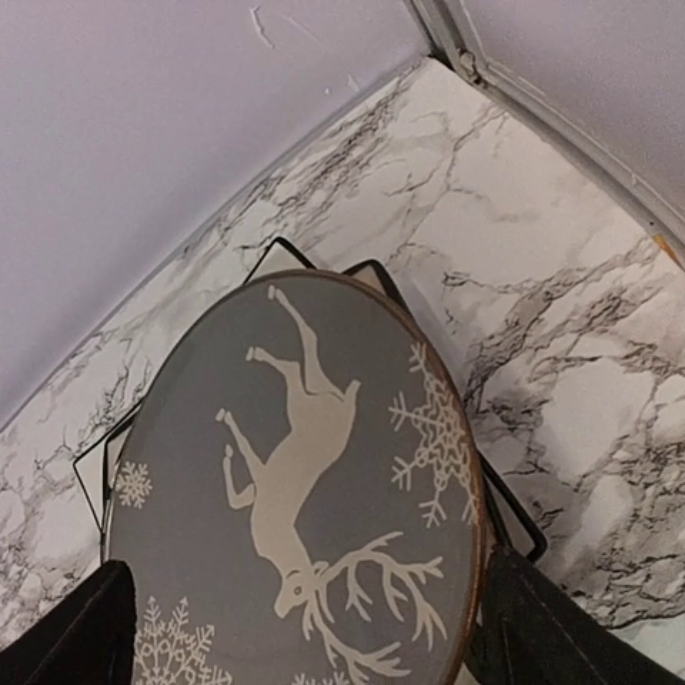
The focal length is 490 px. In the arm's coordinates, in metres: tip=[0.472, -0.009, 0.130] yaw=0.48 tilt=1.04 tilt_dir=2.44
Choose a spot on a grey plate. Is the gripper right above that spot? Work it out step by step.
Grey plate: pixel (300, 531)
Going straight down, the gripper lands at: (401, 579)
Gap right in the picture: about -0.042 m
Gap up in the picture: about 0.019 m
Picture right, in the arm's axes = (cos(yaw), sin(yaw)) = (cos(0.48), sin(0.48)) = (0.887, 0.462)
Picture up, in the arm's axes = (-sin(yaw), cos(yaw)) = (-0.462, 0.887)
Move = gap right * picture right + gap up * picture up = -0.042 * (0.887, 0.462) + 0.019 * (-0.462, 0.887) = (-0.046, -0.003) m
Target = tip + move = (0.472, -0.009) + (-0.046, -0.003) = (0.426, -0.012) m
Distance to move = sqrt((-0.046)^2 + (-0.003)^2) = 0.046 m
Lined up (within 0.02 m)? 0.046 >= 0.02, so no
